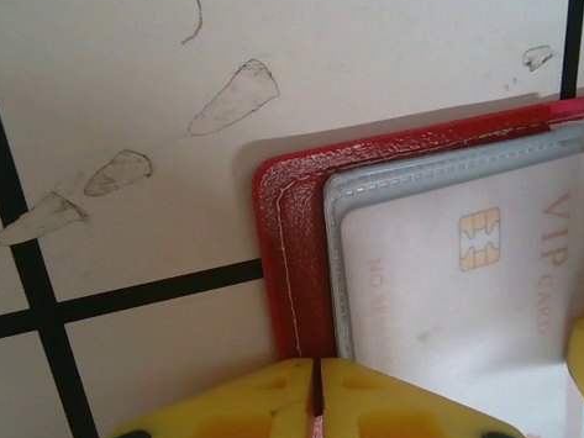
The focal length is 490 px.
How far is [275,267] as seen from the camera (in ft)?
0.28

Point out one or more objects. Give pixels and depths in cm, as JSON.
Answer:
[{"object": "pale whitish-pink credit card", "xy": [459, 274], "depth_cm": 9.1}]

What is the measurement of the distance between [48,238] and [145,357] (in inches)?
1.04

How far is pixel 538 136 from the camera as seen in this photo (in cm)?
8.9

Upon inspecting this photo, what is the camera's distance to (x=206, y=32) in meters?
0.07

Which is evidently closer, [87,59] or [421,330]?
[87,59]

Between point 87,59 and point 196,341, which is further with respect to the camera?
point 196,341

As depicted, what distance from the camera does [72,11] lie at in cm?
6.5

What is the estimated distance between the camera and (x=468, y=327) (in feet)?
0.31

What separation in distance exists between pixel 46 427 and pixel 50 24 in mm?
66

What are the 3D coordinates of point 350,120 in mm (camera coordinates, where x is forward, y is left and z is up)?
(82, -10, 17)

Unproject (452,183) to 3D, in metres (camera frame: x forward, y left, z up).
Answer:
(0.085, -0.028, 0.006)

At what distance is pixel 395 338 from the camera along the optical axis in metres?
0.09

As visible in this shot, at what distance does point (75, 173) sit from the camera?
0.07 metres

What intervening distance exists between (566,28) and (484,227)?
0.132 ft

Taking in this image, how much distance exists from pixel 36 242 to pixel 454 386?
8.2cm

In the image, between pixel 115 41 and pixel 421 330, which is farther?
pixel 421 330

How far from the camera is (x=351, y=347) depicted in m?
0.09
